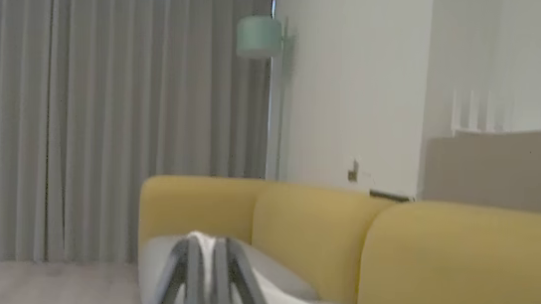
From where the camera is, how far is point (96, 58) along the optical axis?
326.3 centimetres

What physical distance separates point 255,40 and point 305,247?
1.572m

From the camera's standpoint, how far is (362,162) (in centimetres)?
221.0

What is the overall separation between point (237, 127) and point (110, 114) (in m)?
0.893

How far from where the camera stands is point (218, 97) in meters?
3.511

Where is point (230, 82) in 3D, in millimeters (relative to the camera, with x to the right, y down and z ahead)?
(-297, -489, 3544)

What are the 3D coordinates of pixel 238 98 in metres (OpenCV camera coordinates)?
(-0.242, -0.377, 3.557)

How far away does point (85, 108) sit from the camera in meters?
3.225

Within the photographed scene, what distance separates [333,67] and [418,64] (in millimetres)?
754

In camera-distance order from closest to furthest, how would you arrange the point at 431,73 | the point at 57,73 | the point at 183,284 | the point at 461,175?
the point at 183,284
the point at 461,175
the point at 431,73
the point at 57,73

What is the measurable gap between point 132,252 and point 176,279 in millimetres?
3398

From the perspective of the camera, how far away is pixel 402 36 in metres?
2.001

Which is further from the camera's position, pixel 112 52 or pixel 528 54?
pixel 112 52

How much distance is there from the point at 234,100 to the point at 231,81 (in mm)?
134

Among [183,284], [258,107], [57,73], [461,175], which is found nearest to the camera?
[183,284]

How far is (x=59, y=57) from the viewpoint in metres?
3.192

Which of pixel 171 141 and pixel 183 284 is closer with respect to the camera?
pixel 183 284

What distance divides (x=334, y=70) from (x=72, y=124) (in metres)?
1.772

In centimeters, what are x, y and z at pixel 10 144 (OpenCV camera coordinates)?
(-172.8, -6.4, 306.3)

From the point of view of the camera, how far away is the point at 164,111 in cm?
339.0

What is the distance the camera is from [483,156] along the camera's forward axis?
153.8 centimetres

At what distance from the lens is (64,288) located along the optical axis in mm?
2494

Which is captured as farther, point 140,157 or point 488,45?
point 140,157
